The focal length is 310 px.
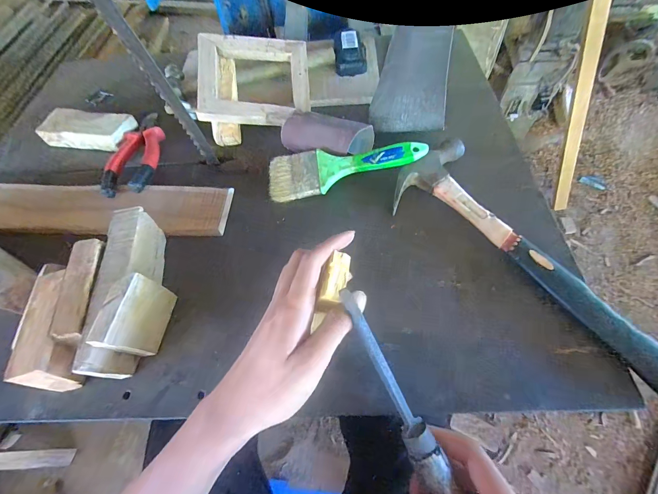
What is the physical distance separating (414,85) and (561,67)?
108.2 cm

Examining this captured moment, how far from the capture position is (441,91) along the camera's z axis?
1.313 feet

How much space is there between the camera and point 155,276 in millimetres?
334

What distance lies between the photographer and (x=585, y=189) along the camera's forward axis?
135.2 centimetres

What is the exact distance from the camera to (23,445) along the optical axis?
3.084ft

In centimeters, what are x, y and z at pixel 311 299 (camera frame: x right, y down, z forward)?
(-1.3, 4.0, 24.0)

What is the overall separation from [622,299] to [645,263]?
0.196 meters

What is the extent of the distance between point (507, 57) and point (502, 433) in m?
1.298

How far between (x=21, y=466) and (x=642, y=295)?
1.954 metres

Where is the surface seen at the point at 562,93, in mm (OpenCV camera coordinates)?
(968, -634, 1292)

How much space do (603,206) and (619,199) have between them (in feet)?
0.254

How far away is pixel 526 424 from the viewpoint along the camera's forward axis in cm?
89.5

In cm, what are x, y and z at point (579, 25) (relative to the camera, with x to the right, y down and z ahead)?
(81.6, -72.0, 101.8)

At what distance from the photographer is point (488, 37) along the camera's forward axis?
3.258 feet

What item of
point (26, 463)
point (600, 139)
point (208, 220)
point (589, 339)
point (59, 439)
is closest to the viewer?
point (589, 339)

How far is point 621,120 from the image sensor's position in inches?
56.53

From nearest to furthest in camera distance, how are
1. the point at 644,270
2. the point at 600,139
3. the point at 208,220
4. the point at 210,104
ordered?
1. the point at 208,220
2. the point at 210,104
3. the point at 644,270
4. the point at 600,139

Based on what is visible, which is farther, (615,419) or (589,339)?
(615,419)

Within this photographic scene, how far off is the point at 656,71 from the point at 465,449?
2.059 metres

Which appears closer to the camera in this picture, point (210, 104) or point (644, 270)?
point (210, 104)

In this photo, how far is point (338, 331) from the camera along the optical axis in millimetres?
228

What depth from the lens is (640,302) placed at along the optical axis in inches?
42.06
